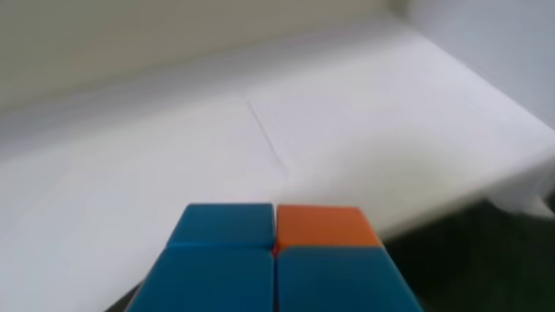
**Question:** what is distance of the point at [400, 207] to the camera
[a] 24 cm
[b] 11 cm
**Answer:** [a]

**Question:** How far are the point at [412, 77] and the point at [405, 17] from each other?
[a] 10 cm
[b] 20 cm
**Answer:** [a]

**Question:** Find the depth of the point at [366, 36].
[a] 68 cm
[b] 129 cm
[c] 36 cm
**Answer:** [c]

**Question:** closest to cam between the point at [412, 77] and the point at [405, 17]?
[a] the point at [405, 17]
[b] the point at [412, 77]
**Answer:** [b]

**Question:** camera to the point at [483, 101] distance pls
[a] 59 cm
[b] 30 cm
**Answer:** [b]

